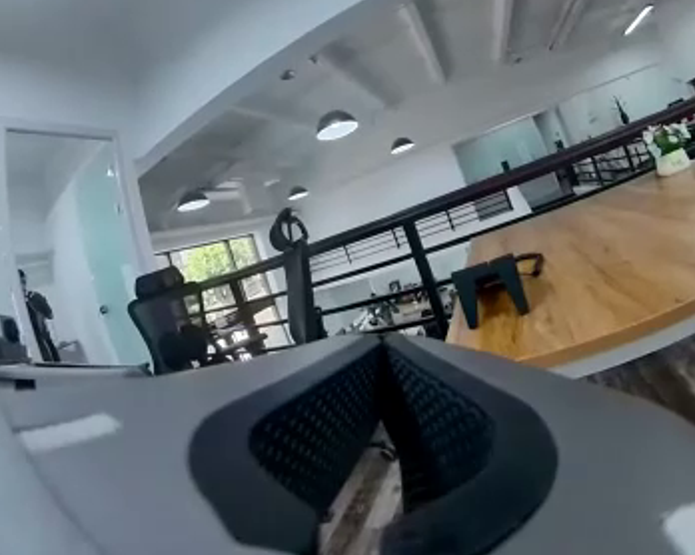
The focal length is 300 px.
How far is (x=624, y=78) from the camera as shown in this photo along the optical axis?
356.0cm

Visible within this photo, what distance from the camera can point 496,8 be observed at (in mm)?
3101

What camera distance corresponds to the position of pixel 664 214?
0.49 metres

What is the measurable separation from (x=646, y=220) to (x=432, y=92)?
6469 millimetres

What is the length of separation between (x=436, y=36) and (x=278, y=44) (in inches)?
154.67

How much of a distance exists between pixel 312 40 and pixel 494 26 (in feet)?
14.48

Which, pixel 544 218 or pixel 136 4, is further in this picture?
pixel 136 4

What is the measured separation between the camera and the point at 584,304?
0.42 m

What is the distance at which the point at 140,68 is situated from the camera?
2.11 m

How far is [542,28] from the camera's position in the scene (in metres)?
3.58

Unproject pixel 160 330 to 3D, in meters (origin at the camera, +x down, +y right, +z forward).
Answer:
(0.416, -1.284, 2.023)

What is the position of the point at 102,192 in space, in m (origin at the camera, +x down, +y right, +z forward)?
(-0.609, -2.202, 2.279)

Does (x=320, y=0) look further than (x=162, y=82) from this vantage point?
No

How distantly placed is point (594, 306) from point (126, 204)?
114.29 inches

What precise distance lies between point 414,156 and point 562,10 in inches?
168.46

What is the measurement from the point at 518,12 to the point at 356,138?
4334 mm

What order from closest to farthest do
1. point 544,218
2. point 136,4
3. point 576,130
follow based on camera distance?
point 544,218, point 136,4, point 576,130

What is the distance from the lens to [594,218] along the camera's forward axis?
74.5 cm

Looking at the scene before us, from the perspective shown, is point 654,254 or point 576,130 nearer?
point 654,254

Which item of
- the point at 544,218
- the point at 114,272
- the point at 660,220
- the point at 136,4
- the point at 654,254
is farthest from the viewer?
the point at 114,272

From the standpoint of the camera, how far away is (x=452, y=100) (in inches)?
215.06

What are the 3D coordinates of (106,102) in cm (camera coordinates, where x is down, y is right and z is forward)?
(-136.2, -219.6, 202.3)

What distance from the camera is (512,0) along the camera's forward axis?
2.79m
